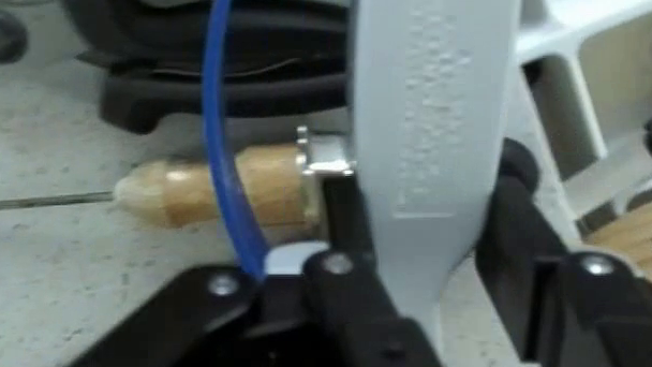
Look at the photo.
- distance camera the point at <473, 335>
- About 12.7 in.
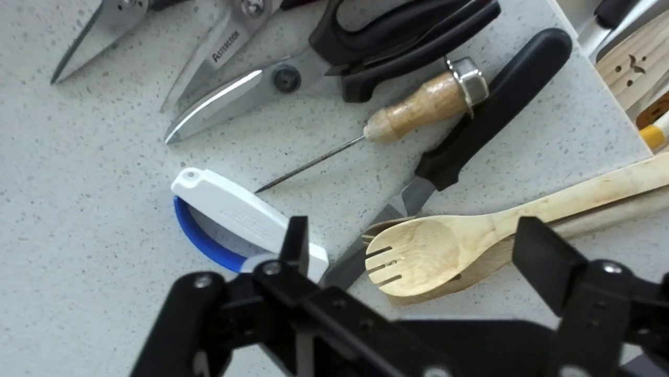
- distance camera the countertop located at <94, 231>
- About 12.0 in.
